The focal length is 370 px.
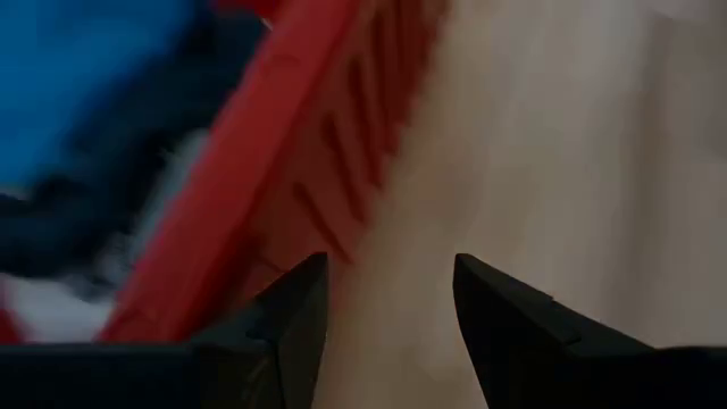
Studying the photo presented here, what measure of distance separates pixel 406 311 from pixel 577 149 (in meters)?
0.208

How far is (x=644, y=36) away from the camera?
36.0cm

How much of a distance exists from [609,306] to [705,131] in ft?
0.602

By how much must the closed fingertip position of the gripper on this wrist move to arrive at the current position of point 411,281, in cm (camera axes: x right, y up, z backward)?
(2.7, -4.0, -19.0)

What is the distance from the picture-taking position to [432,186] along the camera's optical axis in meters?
0.329

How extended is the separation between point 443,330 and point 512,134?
0.613ft

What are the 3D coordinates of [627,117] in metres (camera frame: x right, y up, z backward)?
(0.236, 0.082, -0.329)

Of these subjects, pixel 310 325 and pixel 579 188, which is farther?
pixel 579 188

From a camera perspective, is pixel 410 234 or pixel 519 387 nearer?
pixel 519 387

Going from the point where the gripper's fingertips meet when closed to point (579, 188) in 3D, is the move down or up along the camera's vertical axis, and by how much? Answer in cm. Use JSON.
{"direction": "up", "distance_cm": 3.6}

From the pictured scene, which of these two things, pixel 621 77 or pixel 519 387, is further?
pixel 621 77

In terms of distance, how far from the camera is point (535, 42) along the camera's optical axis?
1.232 feet

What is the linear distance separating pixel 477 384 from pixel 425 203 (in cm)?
14.7

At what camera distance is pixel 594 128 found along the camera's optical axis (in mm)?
329

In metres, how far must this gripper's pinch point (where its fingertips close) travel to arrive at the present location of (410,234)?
0.207

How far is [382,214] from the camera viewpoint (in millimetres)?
326

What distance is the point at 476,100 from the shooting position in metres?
0.358

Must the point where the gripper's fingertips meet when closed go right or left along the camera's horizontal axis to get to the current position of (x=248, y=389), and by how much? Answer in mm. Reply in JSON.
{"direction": "left", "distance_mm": 25}

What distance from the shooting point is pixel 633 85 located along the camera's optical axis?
0.340 m

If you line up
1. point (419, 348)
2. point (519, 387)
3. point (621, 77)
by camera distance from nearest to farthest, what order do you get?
point (519, 387), point (419, 348), point (621, 77)

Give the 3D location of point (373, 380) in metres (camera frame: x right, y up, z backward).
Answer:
(0.005, -0.129, -0.275)

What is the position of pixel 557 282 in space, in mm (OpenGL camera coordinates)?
(148, -57, -283)

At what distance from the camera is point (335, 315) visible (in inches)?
11.71

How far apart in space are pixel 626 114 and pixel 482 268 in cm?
33.1

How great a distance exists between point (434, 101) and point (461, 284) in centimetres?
29.5

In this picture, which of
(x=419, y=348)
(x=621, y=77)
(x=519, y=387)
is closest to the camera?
(x=519, y=387)

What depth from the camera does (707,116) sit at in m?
0.319
